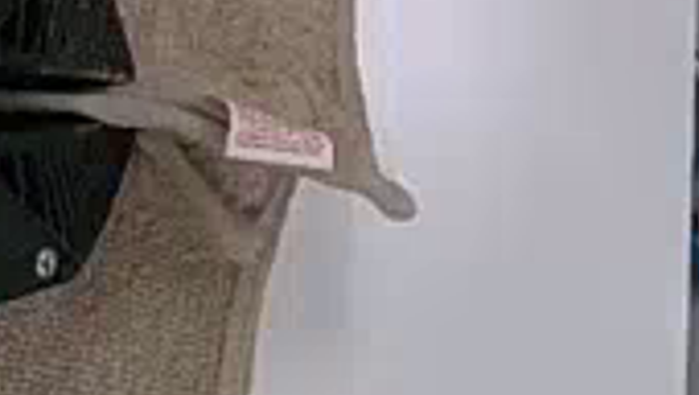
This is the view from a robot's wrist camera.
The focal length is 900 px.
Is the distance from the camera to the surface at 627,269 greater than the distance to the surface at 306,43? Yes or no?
yes

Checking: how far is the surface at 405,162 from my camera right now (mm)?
298 mm

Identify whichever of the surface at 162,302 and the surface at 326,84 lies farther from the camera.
the surface at 326,84

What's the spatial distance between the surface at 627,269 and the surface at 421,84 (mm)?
131 mm

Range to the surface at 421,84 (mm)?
308 mm

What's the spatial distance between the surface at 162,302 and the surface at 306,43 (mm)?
88 mm

